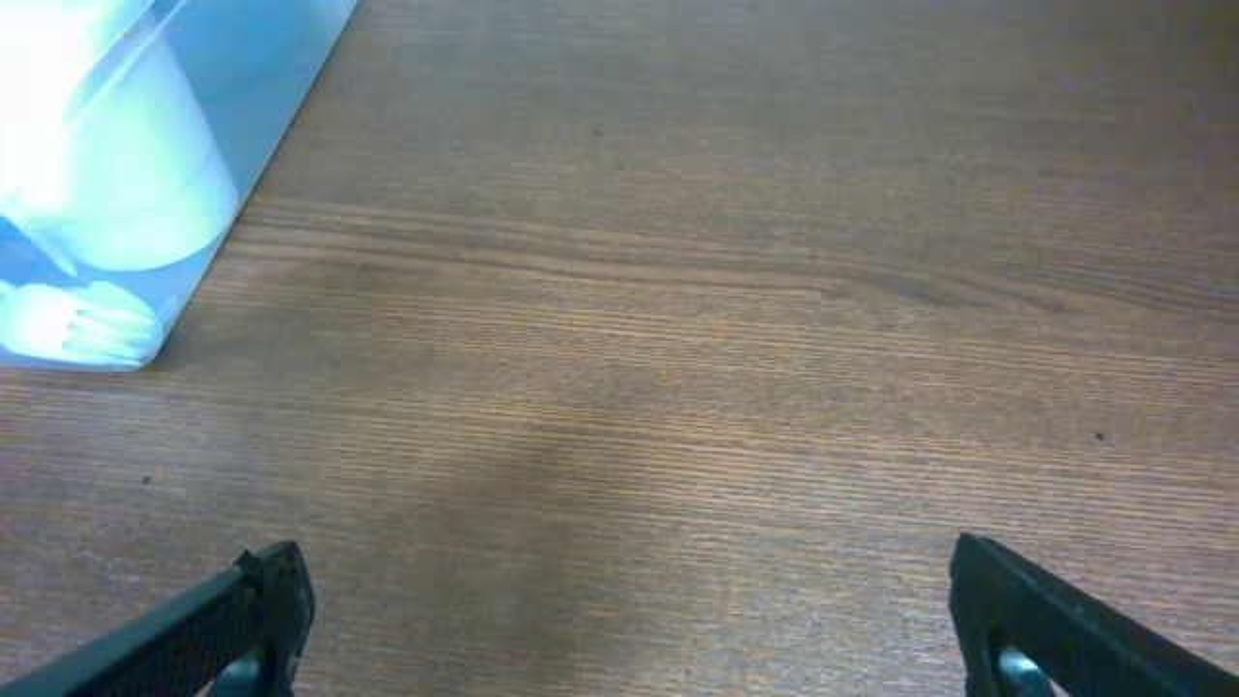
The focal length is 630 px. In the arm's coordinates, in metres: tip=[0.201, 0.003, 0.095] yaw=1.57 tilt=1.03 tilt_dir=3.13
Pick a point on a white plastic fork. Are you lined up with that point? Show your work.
White plastic fork: pixel (88, 326)
Spot straight below the gripper: (603, 673)
Error right in the image: about -0.178 m
Error up in the image: about 0.098 m
Image right, in the arm's axes = (cos(yaw), sin(yaw)) = (cos(1.57), sin(1.57)) = (0.001, 1.000)
Image up, in the arm's axes = (-sin(yaw), cos(yaw)) = (-1.000, 0.001)
Move = error right * image right + error up * image up = -0.178 * (0.001, 1.000) + 0.098 * (-1.000, 0.001) = (-0.098, -0.178) m
Target = tip + move = (0.201, 0.003) + (-0.098, -0.178) = (0.103, -0.175) m
Distance to move = sqrt((-0.098)^2 + (-0.178)^2) = 0.203 m
Lined up (within 0.02 m)? 0.203 >= 0.02, so no
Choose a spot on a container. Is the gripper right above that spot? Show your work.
Container: pixel (157, 86)
Spot straight below the gripper: (603, 673)
Error right in the image: about -0.157 m
Error up in the image: about 0.167 m
Image right, in the arm's axes = (cos(yaw), sin(yaw)) = (cos(1.57), sin(1.57)) = (0.001, 1.000)
Image up, in the arm's axes = (-sin(yaw), cos(yaw)) = (-1.000, 0.001)
Move = error right * image right + error up * image up = -0.157 * (0.001, 1.000) + 0.167 * (-1.000, 0.001) = (-0.167, -0.157) m
Target = tip + move = (0.201, 0.003) + (-0.167, -0.157) = (0.034, -0.154) m
Distance to move = sqrt((-0.167)^2 + (-0.157)^2) = 0.229 m
Lined up (within 0.02 m)? 0.229 >= 0.02, so no
